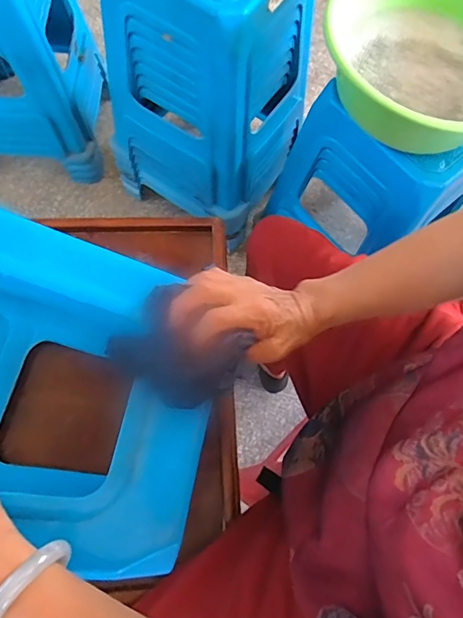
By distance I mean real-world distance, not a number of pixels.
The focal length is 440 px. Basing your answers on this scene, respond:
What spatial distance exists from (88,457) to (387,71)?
744 millimetres

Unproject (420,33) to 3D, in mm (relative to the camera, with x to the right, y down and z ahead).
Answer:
(313, -454, 707)

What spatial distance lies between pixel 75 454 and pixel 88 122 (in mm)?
917

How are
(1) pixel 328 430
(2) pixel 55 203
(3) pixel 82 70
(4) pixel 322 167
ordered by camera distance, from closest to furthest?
(1) pixel 328 430
(4) pixel 322 167
(3) pixel 82 70
(2) pixel 55 203

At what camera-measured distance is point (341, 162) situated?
2.594 feet

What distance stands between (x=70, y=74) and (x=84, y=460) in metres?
0.93

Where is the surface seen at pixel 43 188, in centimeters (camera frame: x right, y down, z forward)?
(-54.7, -35.5, 131.9)

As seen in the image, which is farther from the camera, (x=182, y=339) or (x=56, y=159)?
(x=56, y=159)

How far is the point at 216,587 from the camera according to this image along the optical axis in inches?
21.26

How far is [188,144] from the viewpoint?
3.064 ft

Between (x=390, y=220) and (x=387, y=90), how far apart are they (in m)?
0.22

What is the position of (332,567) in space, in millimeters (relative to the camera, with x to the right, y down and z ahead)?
(92, 232, 398)

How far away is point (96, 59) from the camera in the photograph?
123.1 cm

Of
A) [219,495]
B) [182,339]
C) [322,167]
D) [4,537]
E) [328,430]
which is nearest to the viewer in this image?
[4,537]

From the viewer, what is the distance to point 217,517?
2.208 ft

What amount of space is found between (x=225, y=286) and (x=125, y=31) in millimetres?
637

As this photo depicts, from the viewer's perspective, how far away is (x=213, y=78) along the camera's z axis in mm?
774

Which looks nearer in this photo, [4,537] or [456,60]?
[4,537]

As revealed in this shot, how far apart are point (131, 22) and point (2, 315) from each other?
542 millimetres

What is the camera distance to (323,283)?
0.44 metres

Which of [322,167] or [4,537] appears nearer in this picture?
[4,537]

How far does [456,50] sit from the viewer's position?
2.299 feet

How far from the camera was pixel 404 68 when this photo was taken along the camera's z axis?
682mm
